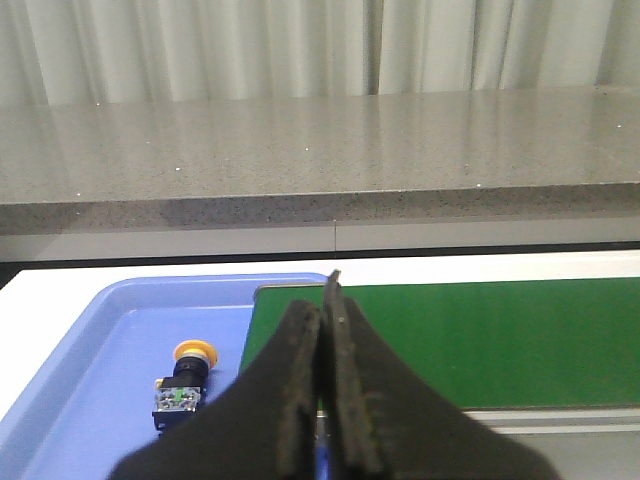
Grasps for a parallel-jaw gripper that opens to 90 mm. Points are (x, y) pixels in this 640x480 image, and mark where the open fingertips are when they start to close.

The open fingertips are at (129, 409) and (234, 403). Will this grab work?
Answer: Yes

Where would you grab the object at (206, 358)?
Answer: [[149, 396], [221, 393]]

